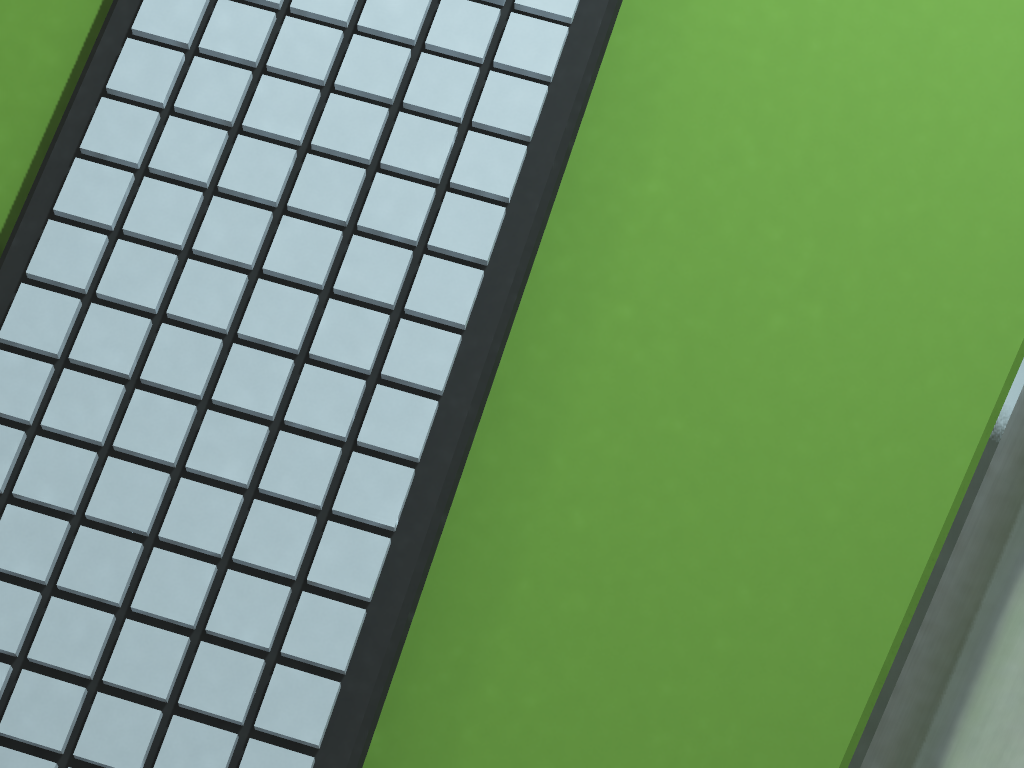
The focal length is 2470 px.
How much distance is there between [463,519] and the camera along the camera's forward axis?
2.033ft

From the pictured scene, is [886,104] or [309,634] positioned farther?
[886,104]

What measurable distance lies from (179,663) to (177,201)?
0.124 m

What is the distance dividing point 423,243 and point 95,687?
141 millimetres

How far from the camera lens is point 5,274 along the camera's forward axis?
631mm

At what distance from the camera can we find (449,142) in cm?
64.4

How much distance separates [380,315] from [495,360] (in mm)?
31

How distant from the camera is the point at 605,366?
2.091 feet

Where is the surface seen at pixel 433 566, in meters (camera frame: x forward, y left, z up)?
(0.615, 0.020, -0.045)

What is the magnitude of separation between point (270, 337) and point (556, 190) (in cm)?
8.8

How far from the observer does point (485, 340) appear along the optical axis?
62.5 cm

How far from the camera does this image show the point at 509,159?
642mm

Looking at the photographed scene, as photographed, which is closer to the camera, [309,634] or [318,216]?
[309,634]

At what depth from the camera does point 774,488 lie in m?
0.624

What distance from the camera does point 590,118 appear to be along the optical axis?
66.7 cm

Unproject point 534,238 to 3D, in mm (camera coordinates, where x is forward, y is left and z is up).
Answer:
(638, -6, 38)

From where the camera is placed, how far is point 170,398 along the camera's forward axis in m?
0.617

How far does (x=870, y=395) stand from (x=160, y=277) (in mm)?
184

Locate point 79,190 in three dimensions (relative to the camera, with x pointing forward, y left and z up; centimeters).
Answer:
(63.8, 11.2, 5.0)

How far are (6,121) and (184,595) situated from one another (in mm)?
153
